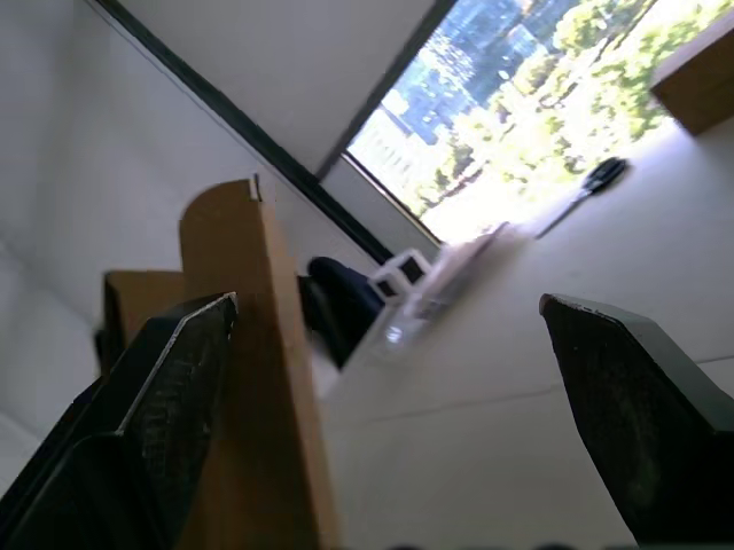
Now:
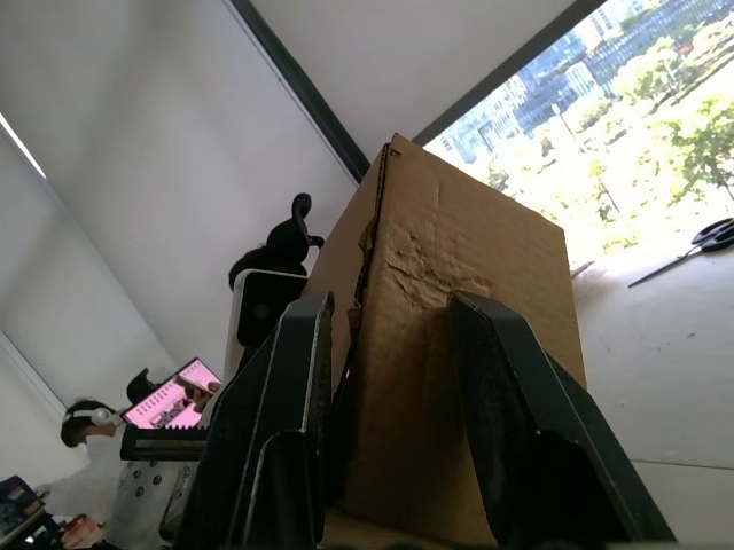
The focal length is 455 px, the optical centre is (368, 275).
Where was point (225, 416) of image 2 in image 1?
on the gripper
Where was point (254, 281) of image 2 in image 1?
moved
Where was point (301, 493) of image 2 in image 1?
on the gripper
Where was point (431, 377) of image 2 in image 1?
moved
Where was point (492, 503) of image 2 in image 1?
on the gripper
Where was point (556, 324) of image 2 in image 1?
moved
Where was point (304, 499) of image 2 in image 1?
on the gripper
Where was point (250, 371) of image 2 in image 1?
on the gripper
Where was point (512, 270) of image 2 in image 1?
moved
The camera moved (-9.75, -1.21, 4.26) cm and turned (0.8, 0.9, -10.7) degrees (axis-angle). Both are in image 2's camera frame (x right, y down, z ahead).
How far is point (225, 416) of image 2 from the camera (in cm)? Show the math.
Same point in image 1: it moves with the camera, so can't triangulate
Estimated depth ≈ 6.5 cm
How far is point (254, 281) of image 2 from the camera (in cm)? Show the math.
Same point in image 1: it moved, so can't triangulate
Estimated depth ≈ 21.4 cm
